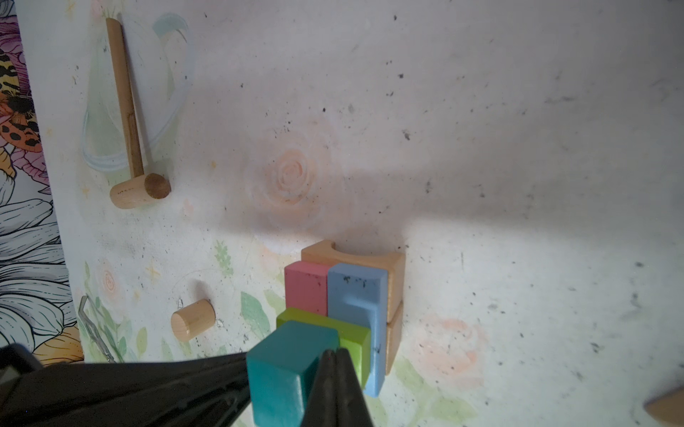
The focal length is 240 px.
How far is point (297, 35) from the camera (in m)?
0.161
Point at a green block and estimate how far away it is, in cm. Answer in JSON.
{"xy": [355, 335], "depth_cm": 11.3}
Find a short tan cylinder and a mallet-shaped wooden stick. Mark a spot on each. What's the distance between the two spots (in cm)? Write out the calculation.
Short tan cylinder: at (193, 319), depth ≈ 23.4 cm
Mallet-shaped wooden stick: at (143, 189), depth ≈ 23.3 cm
Offset across the image ≈ 12.8 cm
Depth offset = 23.4 - 23.3 = 0.1 cm
Total distance = √(offset across the image² + depth offset²) = √(12.8² + 0.1²) = 12.8 cm
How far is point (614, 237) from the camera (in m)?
0.106
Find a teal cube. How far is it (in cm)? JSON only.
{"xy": [283, 358], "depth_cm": 9.4}
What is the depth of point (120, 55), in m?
0.248
